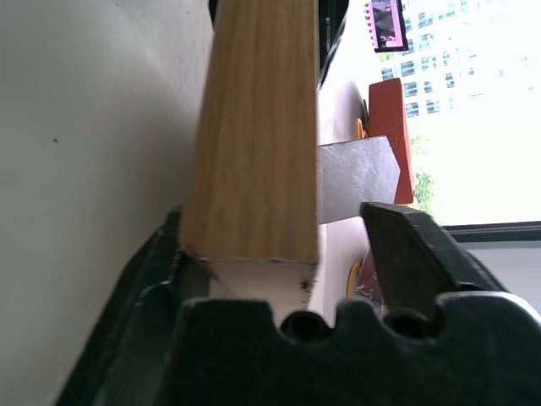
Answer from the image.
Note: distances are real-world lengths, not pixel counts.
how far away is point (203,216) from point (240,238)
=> 9 millimeters
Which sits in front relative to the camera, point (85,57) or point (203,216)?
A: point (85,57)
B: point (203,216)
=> B
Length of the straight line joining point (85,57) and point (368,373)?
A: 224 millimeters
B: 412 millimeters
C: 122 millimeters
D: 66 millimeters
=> C
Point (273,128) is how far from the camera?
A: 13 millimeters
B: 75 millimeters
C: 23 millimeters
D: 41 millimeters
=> B
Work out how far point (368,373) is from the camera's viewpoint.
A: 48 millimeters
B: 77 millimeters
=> A
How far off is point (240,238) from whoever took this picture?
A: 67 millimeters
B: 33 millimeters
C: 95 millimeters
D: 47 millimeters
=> A
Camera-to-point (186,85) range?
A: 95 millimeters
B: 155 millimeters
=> B
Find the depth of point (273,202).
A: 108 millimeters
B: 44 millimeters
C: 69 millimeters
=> C
